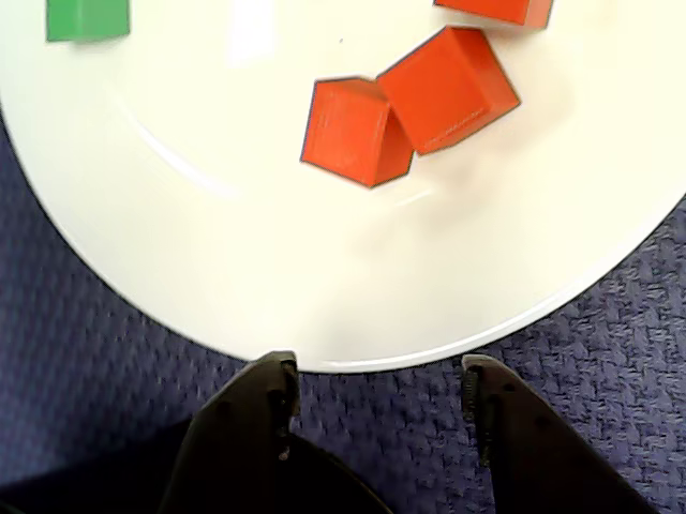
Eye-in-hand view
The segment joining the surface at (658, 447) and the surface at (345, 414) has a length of 100 millimeters.
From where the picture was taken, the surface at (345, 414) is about 185 millimeters away.
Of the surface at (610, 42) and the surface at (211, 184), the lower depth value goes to the surface at (610, 42).
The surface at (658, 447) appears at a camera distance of 142 millimeters.
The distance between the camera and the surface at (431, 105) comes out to 135 millimeters.
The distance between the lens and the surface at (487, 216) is 150 millimeters.
